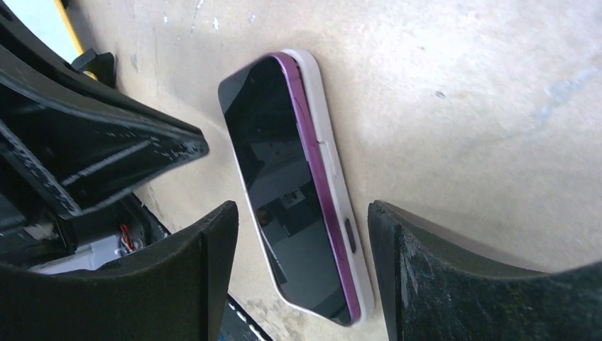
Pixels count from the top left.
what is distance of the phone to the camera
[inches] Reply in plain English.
Depth: 6.5 inches.
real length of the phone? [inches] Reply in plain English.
Somewhere around 5.7 inches.
